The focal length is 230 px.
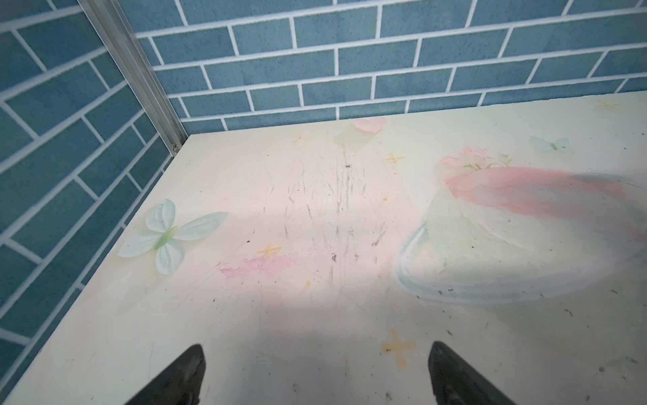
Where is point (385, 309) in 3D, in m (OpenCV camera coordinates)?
(0.056, 0.065, 0.181)

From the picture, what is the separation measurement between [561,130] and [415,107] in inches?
7.78

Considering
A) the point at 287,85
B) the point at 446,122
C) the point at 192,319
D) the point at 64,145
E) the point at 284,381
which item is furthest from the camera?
the point at 287,85

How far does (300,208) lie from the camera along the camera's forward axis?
0.871ft

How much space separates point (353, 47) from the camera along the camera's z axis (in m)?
0.349

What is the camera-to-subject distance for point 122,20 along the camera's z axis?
0.329 meters

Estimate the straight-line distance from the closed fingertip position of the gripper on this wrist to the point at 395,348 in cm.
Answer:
9.6

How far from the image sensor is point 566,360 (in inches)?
5.82

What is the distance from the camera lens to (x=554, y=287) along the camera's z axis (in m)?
0.178

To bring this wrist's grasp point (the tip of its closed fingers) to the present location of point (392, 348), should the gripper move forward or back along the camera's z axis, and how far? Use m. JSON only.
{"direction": "forward", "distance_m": 0.069}

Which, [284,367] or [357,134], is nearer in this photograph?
[284,367]

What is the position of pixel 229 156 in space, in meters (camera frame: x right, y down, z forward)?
(-0.132, -0.094, 0.353)

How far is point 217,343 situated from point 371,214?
18.2 cm

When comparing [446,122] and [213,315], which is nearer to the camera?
[213,315]

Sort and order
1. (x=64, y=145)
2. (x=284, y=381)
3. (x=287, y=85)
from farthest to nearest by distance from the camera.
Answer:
(x=287, y=85) > (x=64, y=145) > (x=284, y=381)

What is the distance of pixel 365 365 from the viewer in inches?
6.20

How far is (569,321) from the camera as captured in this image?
0.162 m

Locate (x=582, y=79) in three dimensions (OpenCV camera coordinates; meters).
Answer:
(0.432, -0.215, 0.369)

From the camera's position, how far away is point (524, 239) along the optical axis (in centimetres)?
20.8

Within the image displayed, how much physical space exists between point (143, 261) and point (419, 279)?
0.908 feet

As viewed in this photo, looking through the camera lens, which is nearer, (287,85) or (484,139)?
(484,139)

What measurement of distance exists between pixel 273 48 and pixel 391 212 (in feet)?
1.001

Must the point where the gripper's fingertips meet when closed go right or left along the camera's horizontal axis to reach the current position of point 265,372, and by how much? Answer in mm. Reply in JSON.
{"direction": "left", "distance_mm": 35}

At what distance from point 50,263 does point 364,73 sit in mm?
478

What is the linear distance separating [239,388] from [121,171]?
0.354 meters

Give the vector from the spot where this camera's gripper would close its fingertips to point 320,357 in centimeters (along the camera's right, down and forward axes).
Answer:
(0.5, 4.0, 7.0)

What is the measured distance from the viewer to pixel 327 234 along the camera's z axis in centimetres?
23.6
